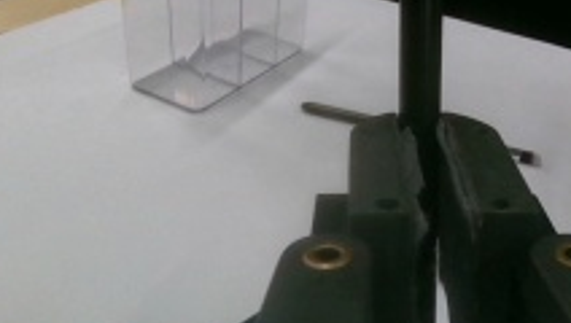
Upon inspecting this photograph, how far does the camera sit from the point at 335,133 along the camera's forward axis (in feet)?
1.198

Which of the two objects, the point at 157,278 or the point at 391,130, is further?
the point at 157,278

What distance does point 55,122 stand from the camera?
359 mm

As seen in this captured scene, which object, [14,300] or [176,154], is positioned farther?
[176,154]

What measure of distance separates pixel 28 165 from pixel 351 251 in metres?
0.298

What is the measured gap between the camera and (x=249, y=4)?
37.0 centimetres

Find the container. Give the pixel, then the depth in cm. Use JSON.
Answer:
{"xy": [214, 6], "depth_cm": 34.4}

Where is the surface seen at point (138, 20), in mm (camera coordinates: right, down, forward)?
(-86, -85, 359)

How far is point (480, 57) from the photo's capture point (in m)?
0.462

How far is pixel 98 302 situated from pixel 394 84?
0.834 feet

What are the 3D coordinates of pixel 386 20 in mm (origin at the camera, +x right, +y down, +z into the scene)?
(93, -129, 519)

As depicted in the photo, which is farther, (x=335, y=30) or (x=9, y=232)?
(x=335, y=30)

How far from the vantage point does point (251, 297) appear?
25.7 cm

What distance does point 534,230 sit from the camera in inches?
2.46

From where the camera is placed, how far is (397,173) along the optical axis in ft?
0.242

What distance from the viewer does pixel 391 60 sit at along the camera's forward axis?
1.484 ft

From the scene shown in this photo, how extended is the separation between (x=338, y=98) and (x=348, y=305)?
353 millimetres

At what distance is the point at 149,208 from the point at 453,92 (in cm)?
23.1
